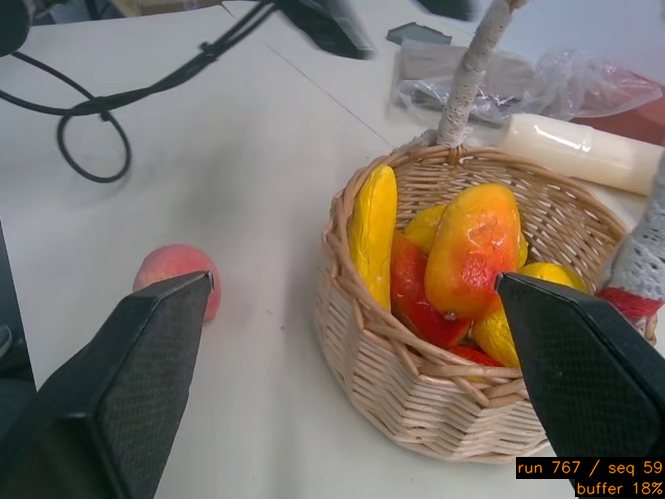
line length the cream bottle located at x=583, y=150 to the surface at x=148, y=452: 0.515m
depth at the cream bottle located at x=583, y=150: 0.452m
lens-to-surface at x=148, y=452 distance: 0.066m
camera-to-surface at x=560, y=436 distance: 0.073m
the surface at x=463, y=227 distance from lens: 0.250m
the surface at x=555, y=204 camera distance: 0.294m
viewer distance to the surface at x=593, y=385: 0.065m
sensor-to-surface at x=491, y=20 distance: 0.219m
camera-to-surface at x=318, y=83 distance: 0.562m
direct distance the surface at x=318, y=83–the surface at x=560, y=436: 0.554m
